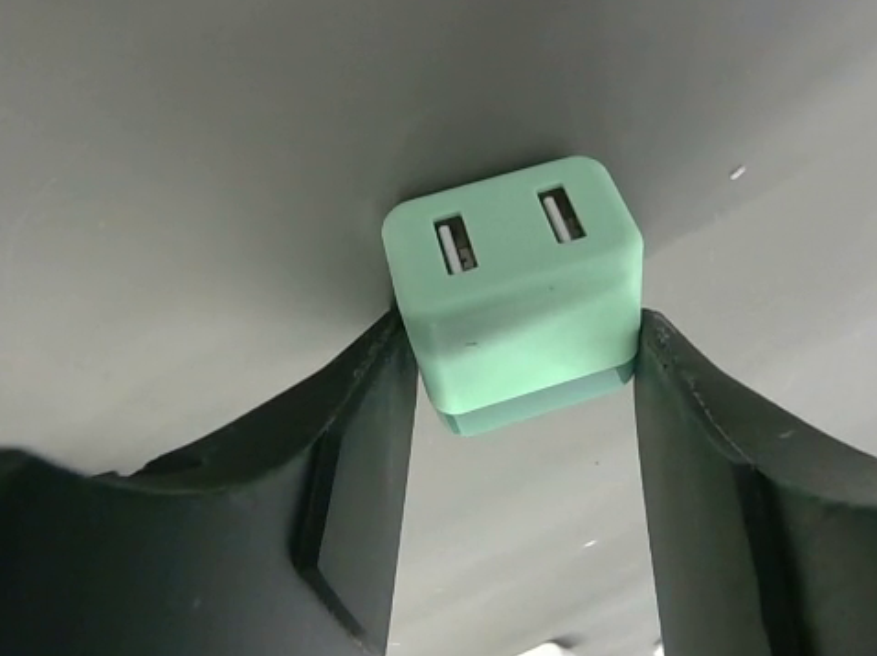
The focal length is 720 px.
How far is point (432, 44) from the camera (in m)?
0.103
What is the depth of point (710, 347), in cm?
20.9
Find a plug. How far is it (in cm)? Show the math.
Location: (516, 268)
Opposite edges: (407, 328), (642, 255)
Size in the image = √((642 − 407)² + (328 − 255)²) = 246 px
True size ≈ 3.8 cm
Depth = focal length × true size / size in the image = 720 × 3.8 / 246 = 11.1 cm
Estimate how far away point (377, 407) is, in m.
0.107
